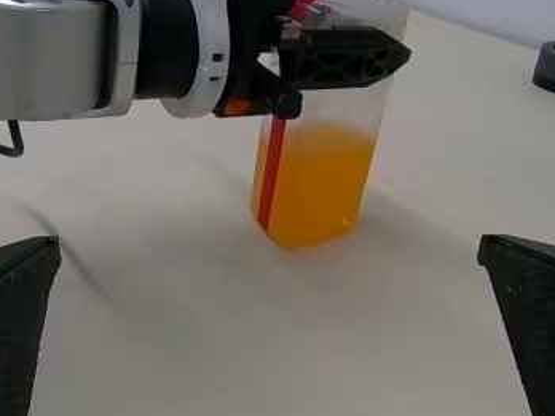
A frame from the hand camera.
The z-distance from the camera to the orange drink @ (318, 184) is 329 mm.
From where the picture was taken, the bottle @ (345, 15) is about 278 mm away.
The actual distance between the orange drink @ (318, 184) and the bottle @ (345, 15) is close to 89 mm.
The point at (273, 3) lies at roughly 272 mm from the camera.
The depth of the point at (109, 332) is 271 mm.
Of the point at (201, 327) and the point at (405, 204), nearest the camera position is the point at (201, 327).
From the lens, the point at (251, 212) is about 369 mm away.
